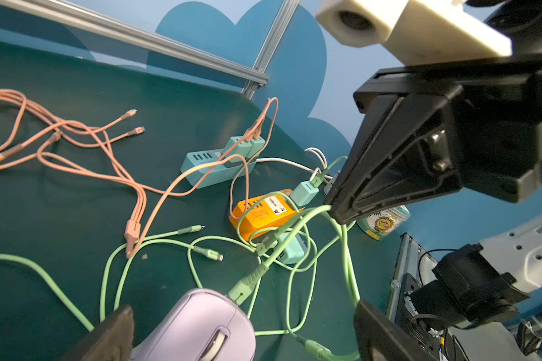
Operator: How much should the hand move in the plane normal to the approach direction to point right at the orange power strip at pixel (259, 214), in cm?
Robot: right: 2.4 cm / down: 9.7 cm
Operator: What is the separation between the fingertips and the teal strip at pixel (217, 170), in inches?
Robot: 10.2 in
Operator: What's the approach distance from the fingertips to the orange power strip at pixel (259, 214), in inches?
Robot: 7.9 in
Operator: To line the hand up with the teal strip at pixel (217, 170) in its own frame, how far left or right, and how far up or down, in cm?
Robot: left: 4.1 cm / down: 5.6 cm
